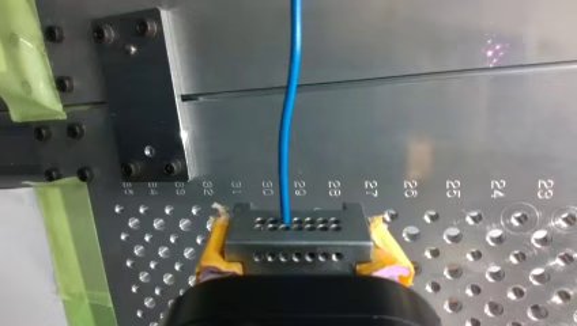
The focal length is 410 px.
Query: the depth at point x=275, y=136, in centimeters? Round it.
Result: 23
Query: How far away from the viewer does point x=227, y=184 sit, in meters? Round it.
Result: 0.25
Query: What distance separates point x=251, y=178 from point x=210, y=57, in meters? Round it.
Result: 0.07
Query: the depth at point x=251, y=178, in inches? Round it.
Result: 9
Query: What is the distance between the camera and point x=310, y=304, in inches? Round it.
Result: 3
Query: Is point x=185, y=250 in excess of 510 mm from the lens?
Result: nope
